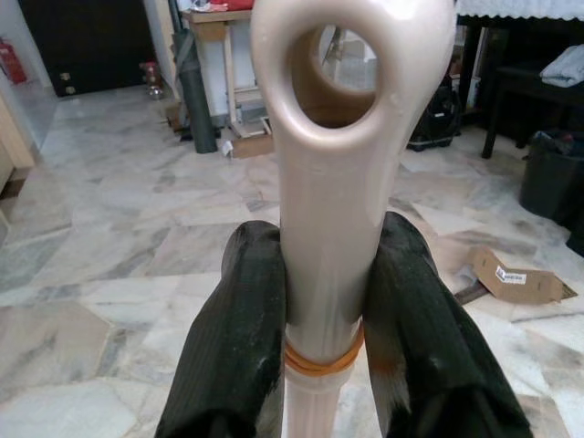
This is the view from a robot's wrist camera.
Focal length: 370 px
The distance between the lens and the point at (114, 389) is 916 millimeters.
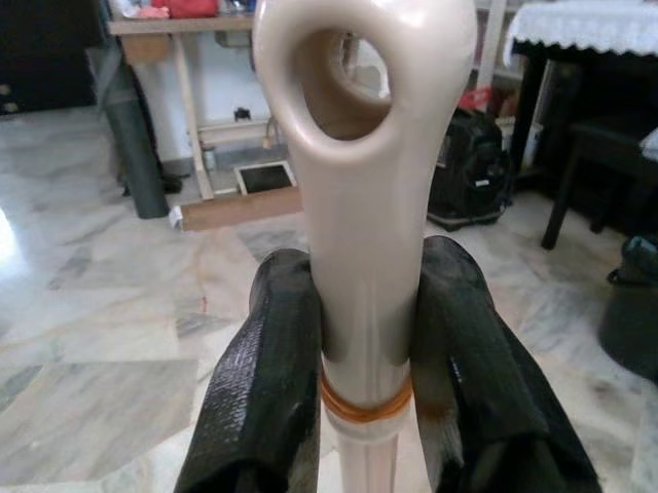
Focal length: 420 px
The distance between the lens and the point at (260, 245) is 1475 millimeters.
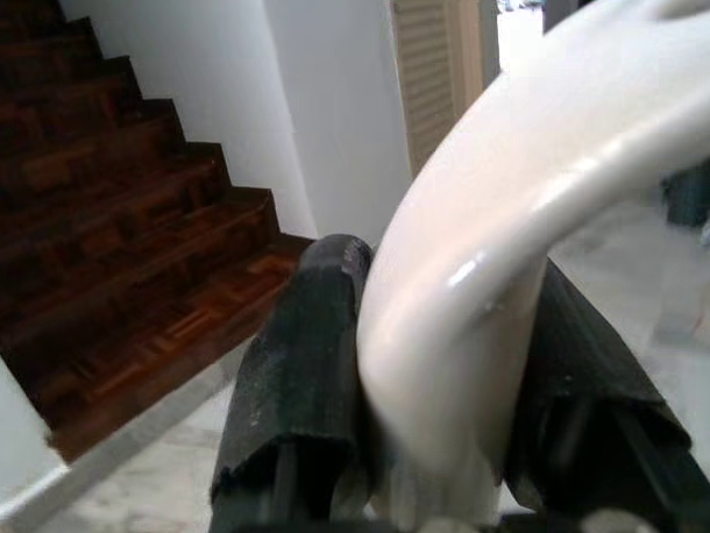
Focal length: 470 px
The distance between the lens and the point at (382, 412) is 64 millimeters.
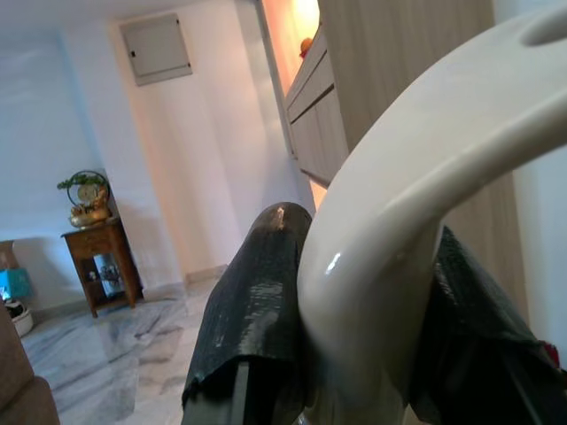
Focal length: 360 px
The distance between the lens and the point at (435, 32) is 901 millimeters.
